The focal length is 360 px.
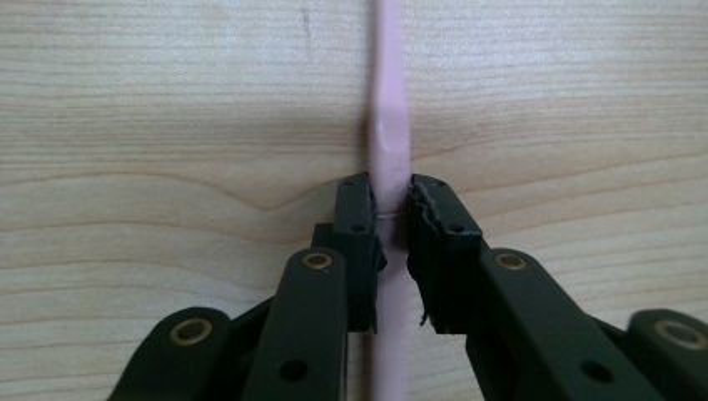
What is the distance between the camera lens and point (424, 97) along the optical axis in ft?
0.34

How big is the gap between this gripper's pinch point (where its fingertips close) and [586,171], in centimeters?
6.6

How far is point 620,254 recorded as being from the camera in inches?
4.84

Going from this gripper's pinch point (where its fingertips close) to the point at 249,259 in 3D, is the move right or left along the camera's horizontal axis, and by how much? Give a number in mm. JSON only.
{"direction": "left", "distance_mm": 41}

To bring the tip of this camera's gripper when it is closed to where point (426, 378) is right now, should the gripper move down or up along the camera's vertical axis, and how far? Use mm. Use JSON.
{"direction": "down", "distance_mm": 58}

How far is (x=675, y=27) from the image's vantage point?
0.11 meters

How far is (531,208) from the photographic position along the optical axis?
0.378ft

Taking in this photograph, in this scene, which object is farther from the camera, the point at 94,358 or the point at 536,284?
the point at 94,358

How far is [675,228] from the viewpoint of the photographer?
4.86 inches

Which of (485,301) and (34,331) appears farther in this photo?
(34,331)

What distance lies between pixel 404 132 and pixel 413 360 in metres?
0.07

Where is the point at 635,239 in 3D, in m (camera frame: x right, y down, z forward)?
(0.096, 0.013, 0.122)

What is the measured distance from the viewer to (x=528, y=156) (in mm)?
112

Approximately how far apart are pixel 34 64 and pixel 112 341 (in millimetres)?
78

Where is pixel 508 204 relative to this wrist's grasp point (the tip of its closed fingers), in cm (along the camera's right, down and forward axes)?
(3.9, -0.1, 0.2)

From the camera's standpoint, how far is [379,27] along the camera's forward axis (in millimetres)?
98

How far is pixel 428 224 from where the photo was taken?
0.08 m

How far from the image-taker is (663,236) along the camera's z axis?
124 millimetres

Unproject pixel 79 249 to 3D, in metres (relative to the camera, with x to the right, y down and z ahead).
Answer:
(-0.076, 0.014, 0.100)

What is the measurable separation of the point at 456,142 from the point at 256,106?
59 millimetres

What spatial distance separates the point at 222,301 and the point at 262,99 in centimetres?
6.0

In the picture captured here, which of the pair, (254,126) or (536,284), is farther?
(254,126)

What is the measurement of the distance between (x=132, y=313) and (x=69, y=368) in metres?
0.03

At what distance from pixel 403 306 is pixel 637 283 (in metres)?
0.09

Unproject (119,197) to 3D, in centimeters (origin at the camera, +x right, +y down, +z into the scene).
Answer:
(-6.4, -0.1, 9.9)
